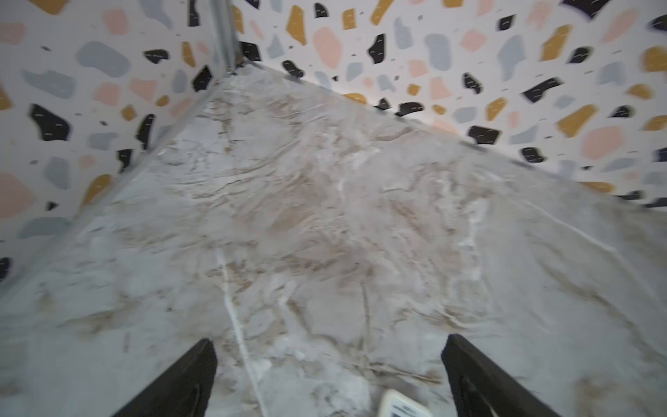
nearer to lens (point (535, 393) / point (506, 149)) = Point (535, 393).
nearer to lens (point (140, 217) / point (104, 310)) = Point (104, 310).
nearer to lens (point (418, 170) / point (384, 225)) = Point (384, 225).
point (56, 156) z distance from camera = 29.3 centimeters.
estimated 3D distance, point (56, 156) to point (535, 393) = 61.9 centimeters.
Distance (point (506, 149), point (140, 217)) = 62.3 centimeters.
